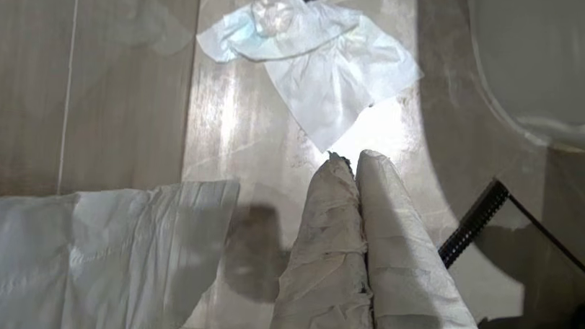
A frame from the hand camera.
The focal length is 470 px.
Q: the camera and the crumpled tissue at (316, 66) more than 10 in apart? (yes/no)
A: Yes.
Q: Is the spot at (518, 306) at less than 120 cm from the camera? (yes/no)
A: Yes.
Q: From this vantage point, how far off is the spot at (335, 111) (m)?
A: 0.603 m.
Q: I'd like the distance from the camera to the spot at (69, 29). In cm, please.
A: 33.2 cm.
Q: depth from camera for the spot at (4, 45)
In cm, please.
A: 27.1 cm.
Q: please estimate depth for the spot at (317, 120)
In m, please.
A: 0.605 m.
